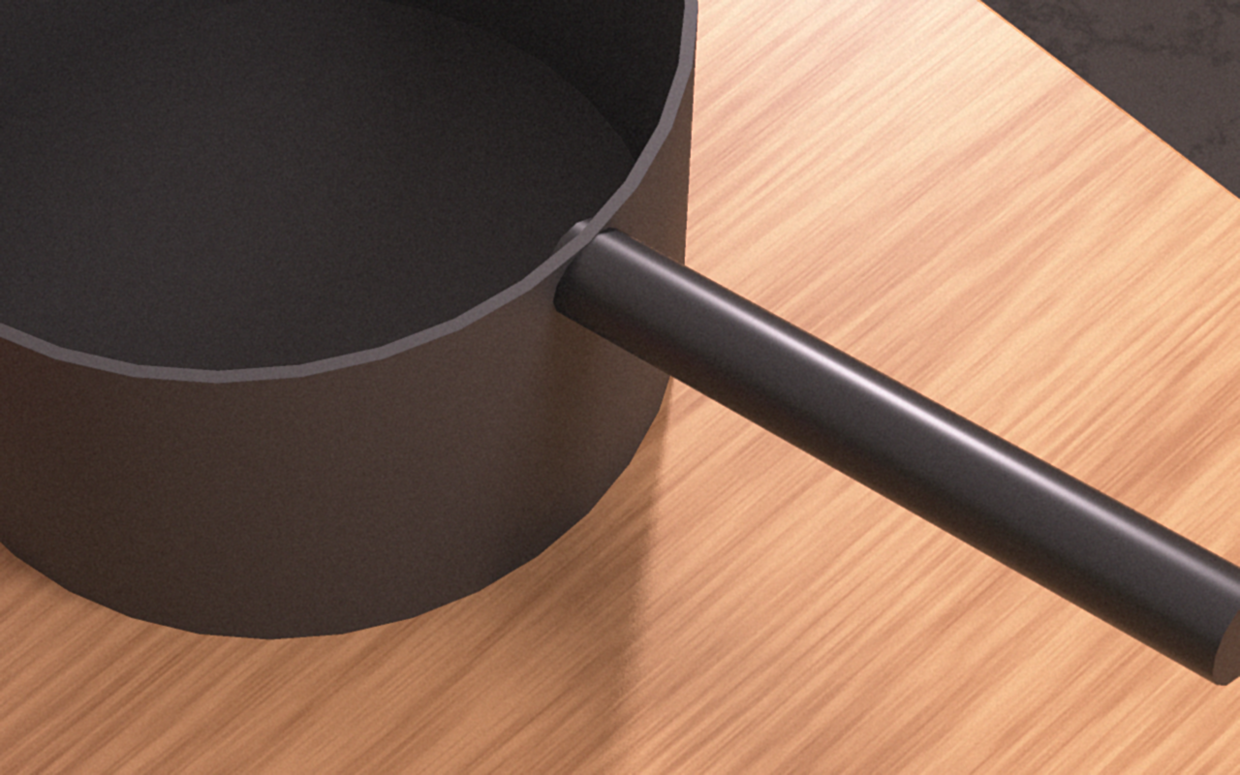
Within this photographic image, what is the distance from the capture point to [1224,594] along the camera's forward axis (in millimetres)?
662

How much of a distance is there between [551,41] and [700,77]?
1.63 inches

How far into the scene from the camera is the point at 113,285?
87.5 cm

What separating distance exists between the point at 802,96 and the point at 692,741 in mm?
189

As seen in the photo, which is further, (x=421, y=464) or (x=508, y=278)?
(x=508, y=278)

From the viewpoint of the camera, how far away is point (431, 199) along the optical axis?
0.888 metres

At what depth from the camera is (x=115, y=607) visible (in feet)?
2.713

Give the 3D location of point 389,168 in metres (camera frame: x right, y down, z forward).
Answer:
(-0.058, -0.056, 0.894)

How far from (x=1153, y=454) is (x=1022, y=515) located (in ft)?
0.570

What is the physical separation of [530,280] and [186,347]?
153mm

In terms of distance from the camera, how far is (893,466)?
2.295 feet

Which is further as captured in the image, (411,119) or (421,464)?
(411,119)

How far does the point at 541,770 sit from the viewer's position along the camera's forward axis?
80.5 centimetres

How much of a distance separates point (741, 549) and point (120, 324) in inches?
6.49

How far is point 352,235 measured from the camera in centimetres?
88.2

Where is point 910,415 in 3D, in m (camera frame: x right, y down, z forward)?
(0.058, 0.006, 0.701)

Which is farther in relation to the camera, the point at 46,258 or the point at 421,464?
the point at 46,258

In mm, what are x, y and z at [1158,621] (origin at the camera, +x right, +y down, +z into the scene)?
(102, 44, 667)

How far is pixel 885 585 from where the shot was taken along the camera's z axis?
0.830 meters

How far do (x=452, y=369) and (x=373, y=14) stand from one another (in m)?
0.202

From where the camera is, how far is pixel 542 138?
898 millimetres
